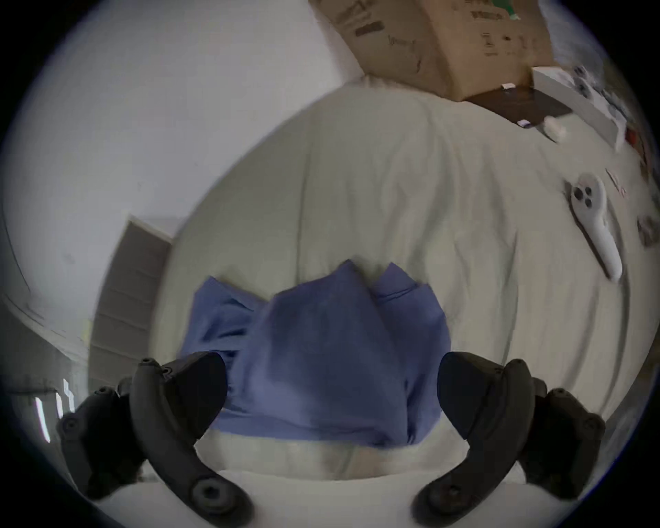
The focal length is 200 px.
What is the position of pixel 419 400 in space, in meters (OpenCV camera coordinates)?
(0.080, 0.121, 0.135)

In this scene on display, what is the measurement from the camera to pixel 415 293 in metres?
0.177

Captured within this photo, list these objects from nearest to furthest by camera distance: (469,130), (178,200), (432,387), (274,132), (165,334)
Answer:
1. (432,387)
2. (469,130)
3. (165,334)
4. (274,132)
5. (178,200)

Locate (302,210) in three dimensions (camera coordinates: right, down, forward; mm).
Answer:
(-45, -90, 313)

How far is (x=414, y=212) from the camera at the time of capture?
0.212 metres

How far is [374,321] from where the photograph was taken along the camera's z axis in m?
0.177

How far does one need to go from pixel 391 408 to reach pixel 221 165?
1.106 meters

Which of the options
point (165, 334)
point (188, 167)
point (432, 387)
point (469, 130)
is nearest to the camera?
point (432, 387)

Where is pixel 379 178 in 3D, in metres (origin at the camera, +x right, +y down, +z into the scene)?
(0.071, -0.124, 0.259)

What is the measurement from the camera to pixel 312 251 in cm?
26.6

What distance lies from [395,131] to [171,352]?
769 mm

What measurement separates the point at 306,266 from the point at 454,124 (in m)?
0.338

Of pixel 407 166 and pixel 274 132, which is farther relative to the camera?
pixel 274 132

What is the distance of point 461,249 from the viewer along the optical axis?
0.169 meters

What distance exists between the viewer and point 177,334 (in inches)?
16.28

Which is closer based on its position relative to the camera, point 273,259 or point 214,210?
point 273,259

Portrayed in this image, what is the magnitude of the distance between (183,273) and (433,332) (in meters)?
0.703

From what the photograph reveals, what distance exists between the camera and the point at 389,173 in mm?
253

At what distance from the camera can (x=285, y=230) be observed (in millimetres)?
314

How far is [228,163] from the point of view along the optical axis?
79.5 cm

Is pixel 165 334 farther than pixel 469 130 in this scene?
Yes

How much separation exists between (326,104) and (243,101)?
406 millimetres

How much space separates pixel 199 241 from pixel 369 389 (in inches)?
24.92
